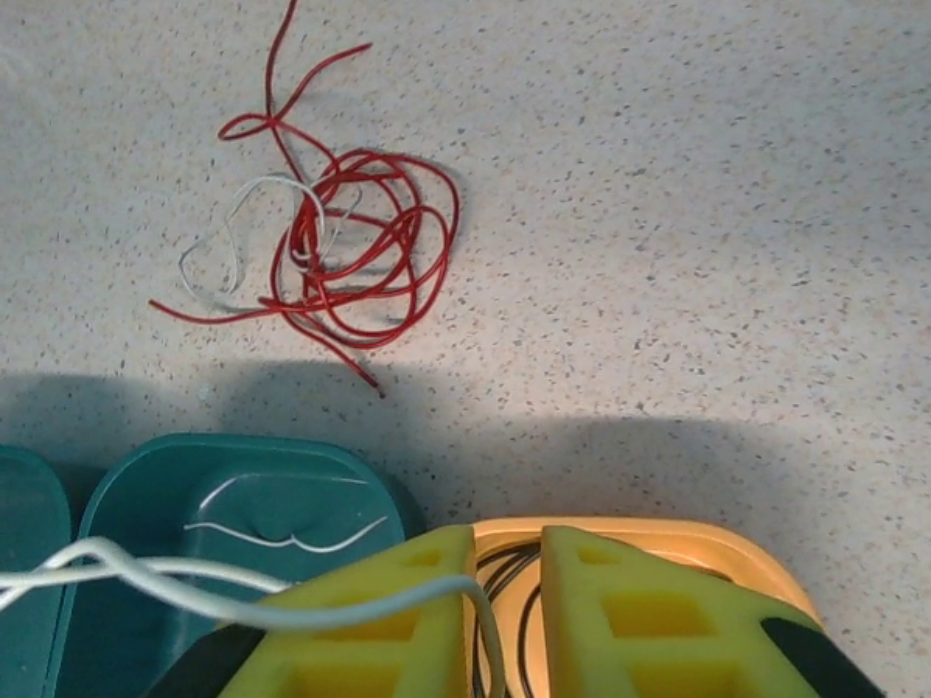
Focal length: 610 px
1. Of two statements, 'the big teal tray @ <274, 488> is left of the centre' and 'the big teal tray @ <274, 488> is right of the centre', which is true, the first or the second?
The first.
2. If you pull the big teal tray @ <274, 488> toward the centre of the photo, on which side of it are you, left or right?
Right.
